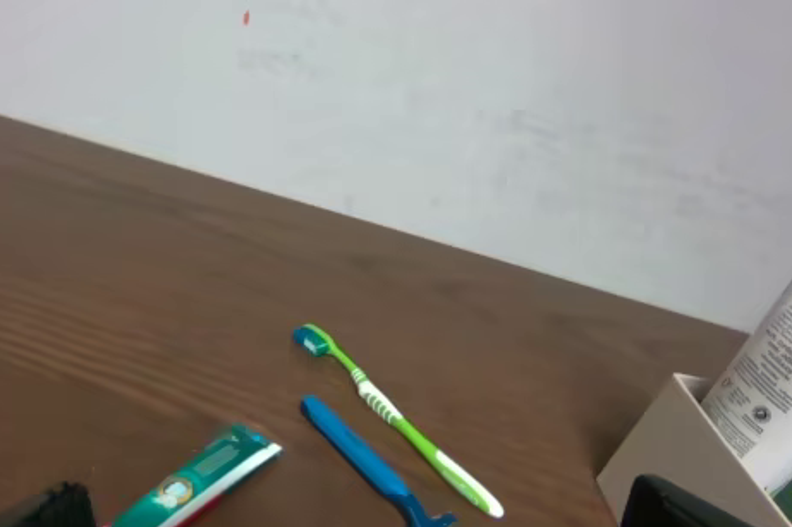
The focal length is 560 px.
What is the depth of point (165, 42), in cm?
55.3
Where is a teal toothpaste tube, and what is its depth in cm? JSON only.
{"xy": [241, 452], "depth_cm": 29.5}
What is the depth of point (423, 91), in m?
0.540
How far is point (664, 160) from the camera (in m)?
0.538
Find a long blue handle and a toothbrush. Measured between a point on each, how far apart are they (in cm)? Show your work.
Long blue handle: at (382, 478), depth ≈ 29.9 cm
Toothbrush: at (310, 335), depth ≈ 40.0 cm
Gap across the image ≈ 8.5 cm
Depth gap = 40.0 − 29.9 = 10.1 cm
Distance = √(gap across the image² + depth gap²) = √(8.5² + 10.1²) = 13.2 cm
